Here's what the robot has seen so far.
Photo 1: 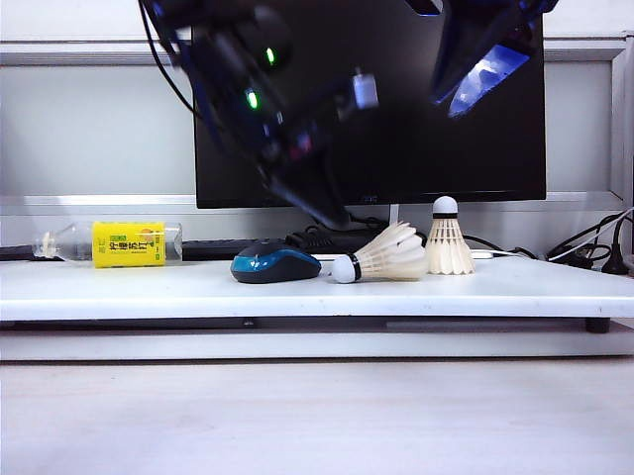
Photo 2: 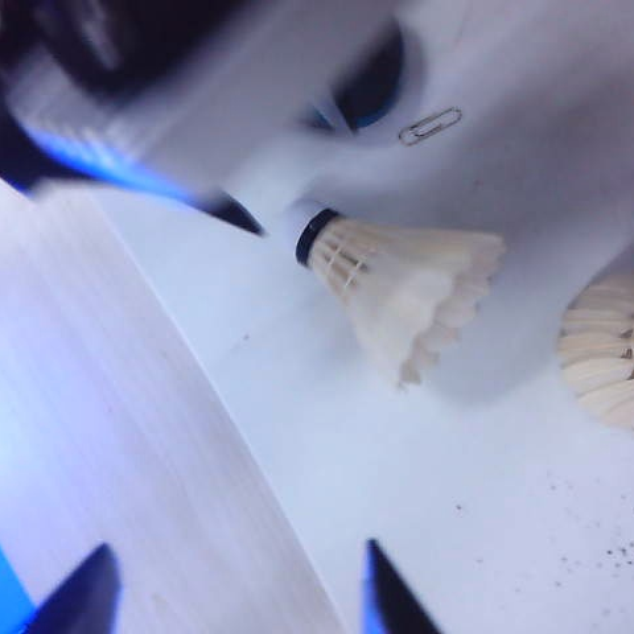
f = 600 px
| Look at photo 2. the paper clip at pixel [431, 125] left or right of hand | Right. |
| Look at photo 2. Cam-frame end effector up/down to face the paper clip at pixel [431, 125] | Up. |
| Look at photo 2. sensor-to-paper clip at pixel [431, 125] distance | 26.6 cm. |
